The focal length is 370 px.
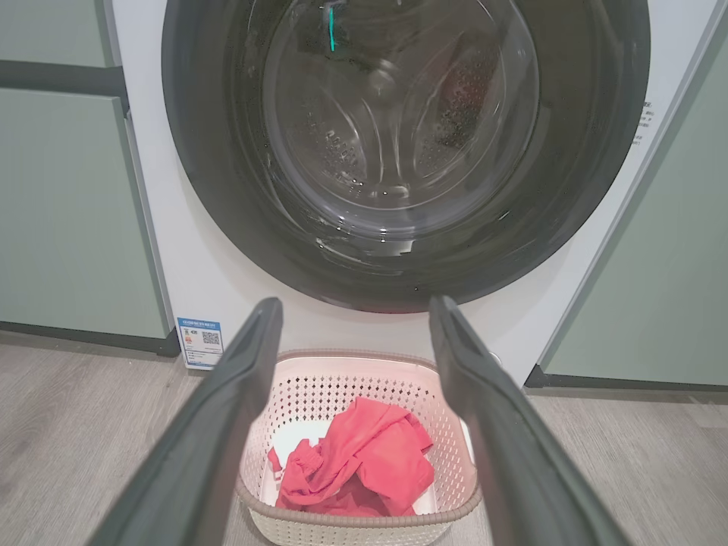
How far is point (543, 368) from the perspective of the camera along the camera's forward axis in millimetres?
678

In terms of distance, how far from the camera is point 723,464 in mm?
643

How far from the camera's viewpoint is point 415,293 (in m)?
0.499

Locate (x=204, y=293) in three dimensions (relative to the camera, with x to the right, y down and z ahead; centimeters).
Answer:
(-24.2, 3.1, 56.4)

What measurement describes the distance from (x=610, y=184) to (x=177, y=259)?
0.560 meters

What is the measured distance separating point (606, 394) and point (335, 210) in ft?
2.309

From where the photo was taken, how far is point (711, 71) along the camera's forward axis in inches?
15.71

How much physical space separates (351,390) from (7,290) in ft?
1.930

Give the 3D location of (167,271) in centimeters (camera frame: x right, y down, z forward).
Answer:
(-28.8, -0.2, 54.5)

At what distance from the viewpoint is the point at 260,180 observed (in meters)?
0.444

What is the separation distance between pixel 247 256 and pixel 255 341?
0.416 meters

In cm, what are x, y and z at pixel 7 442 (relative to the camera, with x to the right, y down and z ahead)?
(-55.7, 26.4, 54.5)

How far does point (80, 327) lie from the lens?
0.633m

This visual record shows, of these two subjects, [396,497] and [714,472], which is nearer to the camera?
[396,497]

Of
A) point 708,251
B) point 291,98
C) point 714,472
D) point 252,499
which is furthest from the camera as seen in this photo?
point 714,472

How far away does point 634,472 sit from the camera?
0.616 meters

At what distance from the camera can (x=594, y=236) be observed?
498mm

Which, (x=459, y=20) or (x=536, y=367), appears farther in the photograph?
(x=536, y=367)

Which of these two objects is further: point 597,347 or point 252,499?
point 597,347

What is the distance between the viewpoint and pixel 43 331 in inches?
26.15

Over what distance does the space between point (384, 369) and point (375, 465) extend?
0.491 feet

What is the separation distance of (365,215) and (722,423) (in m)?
0.879

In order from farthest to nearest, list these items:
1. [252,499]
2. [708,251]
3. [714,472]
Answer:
1. [714,472]
2. [708,251]
3. [252,499]
